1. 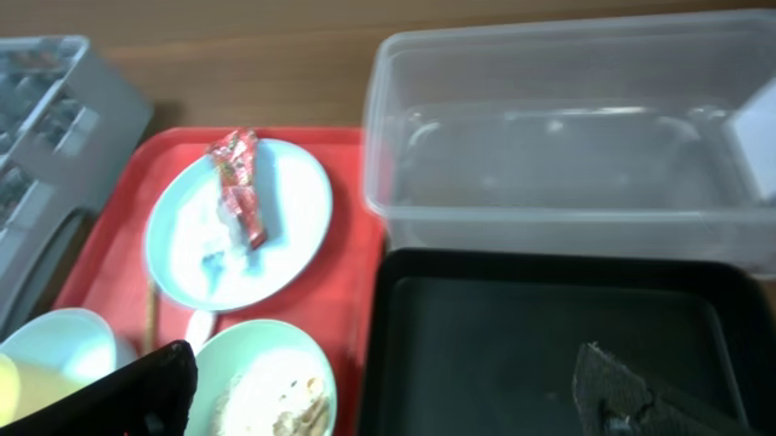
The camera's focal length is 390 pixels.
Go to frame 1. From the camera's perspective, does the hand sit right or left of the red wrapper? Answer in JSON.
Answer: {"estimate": "right"}
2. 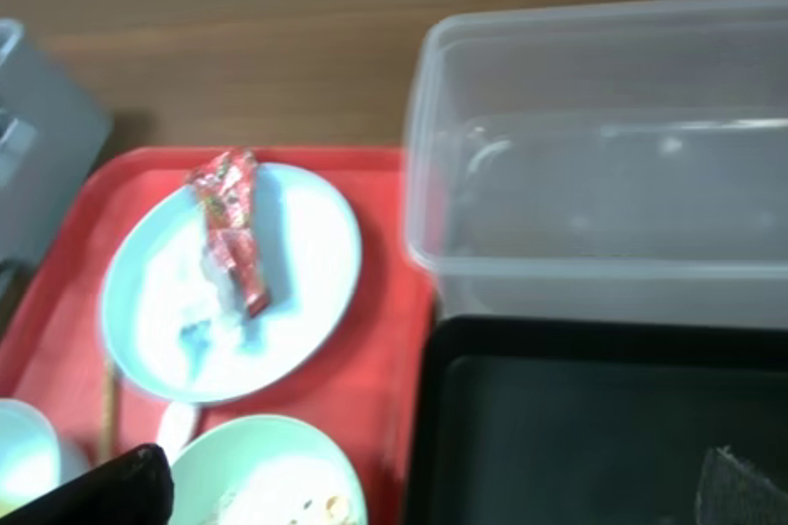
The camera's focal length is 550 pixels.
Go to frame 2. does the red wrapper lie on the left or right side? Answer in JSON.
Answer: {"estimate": "left"}
